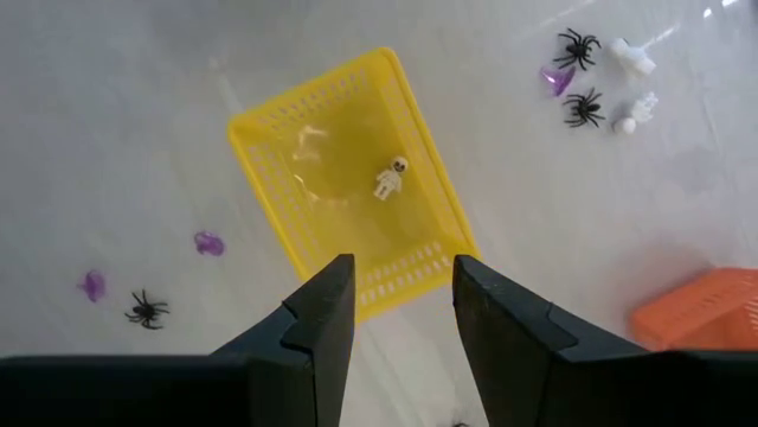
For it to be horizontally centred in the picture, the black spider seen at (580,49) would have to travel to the left.
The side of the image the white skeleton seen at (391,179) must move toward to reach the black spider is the right.
